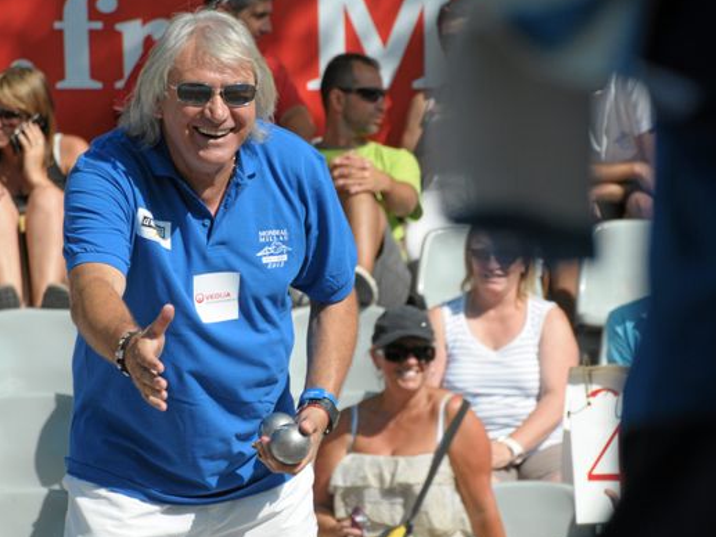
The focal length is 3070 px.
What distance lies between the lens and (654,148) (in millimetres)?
2632

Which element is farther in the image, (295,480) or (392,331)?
(392,331)

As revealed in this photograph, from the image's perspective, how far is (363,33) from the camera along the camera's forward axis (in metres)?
16.3

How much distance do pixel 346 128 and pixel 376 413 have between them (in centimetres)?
390

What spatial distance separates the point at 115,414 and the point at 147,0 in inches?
340

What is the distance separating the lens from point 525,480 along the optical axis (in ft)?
38.4

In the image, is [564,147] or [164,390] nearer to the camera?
[564,147]

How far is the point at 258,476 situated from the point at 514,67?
5222mm

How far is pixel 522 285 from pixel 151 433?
571cm

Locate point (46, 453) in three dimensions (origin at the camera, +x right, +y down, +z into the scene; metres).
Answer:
(-1.15, 0.68, 11.34)

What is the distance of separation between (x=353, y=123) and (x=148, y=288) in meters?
7.76

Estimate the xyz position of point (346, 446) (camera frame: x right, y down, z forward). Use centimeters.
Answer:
(-4, 65, 1120)

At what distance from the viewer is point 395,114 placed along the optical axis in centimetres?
1648

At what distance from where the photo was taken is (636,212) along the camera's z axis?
2.74 meters

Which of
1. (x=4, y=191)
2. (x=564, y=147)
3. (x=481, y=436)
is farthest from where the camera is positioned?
(x=4, y=191)

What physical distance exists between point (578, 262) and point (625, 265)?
232cm

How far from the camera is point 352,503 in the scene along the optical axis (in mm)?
10907

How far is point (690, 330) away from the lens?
8.52 ft

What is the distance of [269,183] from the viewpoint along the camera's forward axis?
7.70 m

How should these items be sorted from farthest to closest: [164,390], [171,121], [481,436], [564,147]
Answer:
[481,436], [171,121], [164,390], [564,147]

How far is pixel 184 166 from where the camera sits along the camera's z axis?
7.59m

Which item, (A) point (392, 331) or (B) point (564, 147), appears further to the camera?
(A) point (392, 331)

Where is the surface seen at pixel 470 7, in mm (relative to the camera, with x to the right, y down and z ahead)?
(93, -216, 2541)
